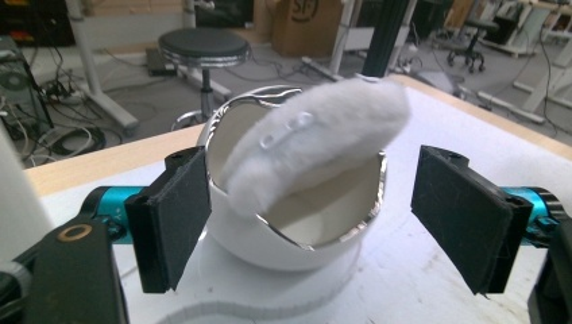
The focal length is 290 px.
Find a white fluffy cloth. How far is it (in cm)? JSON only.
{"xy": [331, 128], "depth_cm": 13.4}
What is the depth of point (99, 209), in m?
0.077
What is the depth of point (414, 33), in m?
3.675
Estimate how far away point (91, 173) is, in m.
0.297
